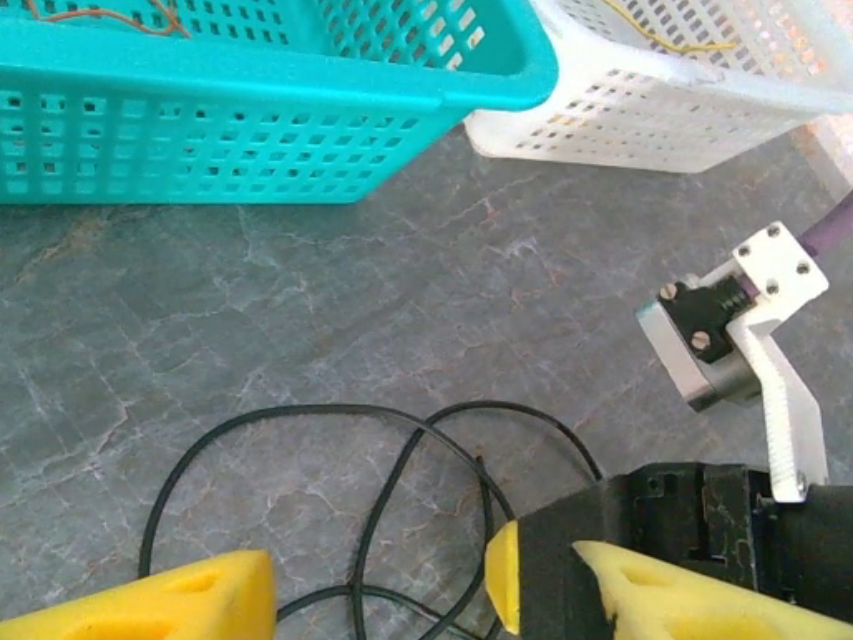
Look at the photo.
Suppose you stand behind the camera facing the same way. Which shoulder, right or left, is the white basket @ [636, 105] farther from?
Left.
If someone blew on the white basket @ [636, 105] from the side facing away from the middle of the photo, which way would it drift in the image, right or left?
Left.
